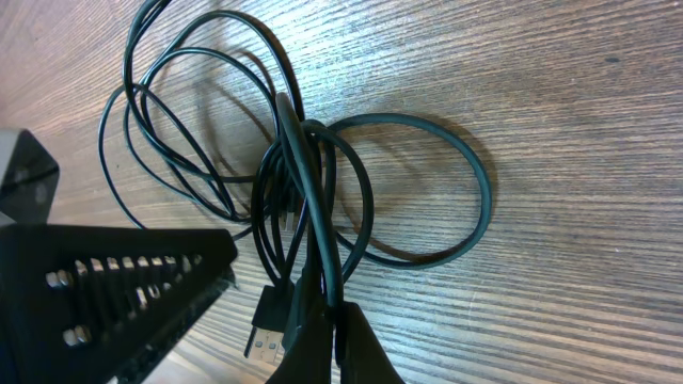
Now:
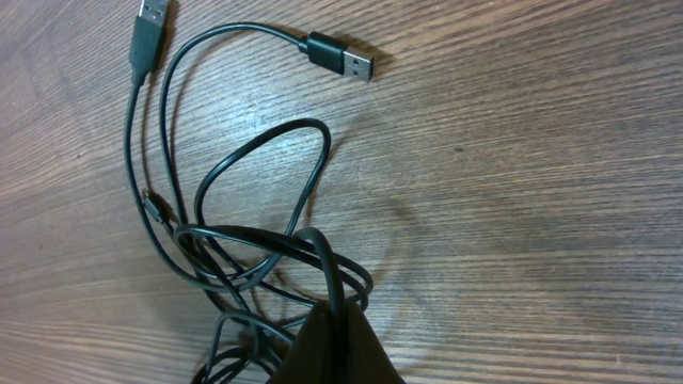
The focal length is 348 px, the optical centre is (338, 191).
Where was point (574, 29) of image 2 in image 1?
out of view
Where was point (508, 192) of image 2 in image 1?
[677, 117]
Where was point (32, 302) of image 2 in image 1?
[112, 217]
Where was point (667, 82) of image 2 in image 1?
out of view
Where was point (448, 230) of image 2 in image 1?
[575, 164]
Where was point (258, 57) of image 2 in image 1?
out of view
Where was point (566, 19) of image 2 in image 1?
out of view
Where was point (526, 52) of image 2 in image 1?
out of view
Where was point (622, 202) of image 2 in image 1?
out of view
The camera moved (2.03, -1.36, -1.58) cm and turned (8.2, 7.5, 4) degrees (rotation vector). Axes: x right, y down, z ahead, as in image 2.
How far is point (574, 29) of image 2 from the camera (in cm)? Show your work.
Same point in image 1: out of view, so can't triangulate
Depth ≈ 11.6 cm
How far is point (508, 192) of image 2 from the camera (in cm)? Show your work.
Same point in image 1: (677, 117)
Lens distortion: small
Corrected for the turn = (677, 117) rotated by (-8.2, -7.5, -4) degrees = (588, 154)
Shift in x = 588 - 508 = 80 px
Pixels from centre = 588 - 338 = 250 px
Depth = (focal length * move right - pixels from centre * move ahead) / shift = (348 * 2.03 - 250 * (-1.58)) / 80 = (706.44 - (-395)) / 80 = 1101.44 / 80 = 13.8 cm
